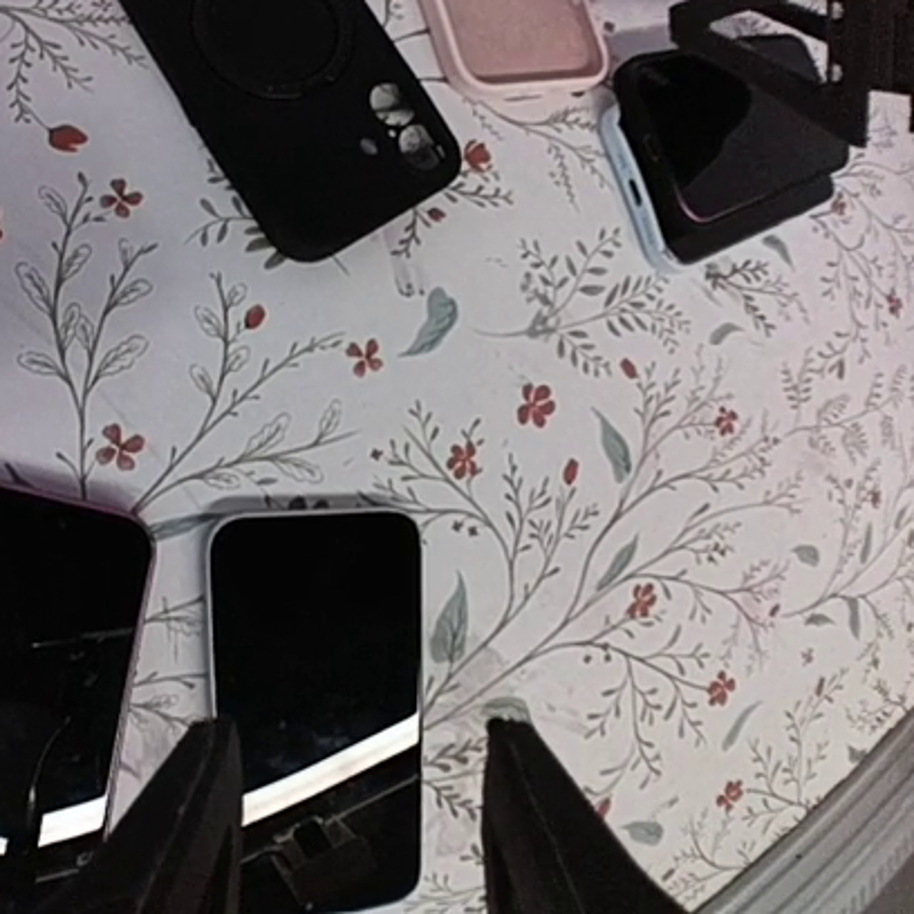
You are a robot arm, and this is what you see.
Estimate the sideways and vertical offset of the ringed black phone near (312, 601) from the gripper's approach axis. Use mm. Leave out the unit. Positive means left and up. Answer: 15, -76
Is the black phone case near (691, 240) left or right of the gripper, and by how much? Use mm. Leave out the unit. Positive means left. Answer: -132
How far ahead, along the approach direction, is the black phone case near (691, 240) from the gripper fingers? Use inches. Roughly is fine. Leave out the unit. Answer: 9
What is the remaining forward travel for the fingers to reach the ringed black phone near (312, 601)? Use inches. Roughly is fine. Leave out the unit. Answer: 4
